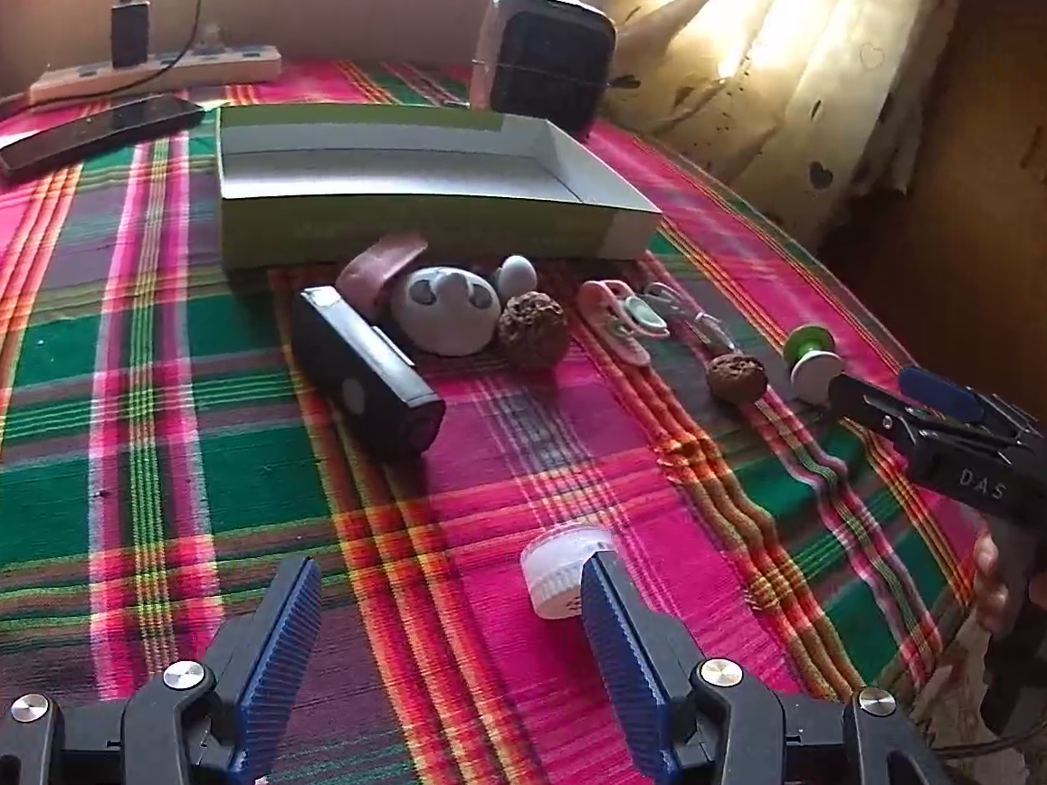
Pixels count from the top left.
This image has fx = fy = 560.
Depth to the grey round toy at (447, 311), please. Maybe 22 centimetres.
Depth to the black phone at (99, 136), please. Maybe 29 centimetres.
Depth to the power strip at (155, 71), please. Maybe 39 centimetres.
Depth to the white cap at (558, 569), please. Maybe 14 centimetres.
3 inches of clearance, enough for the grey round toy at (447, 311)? yes
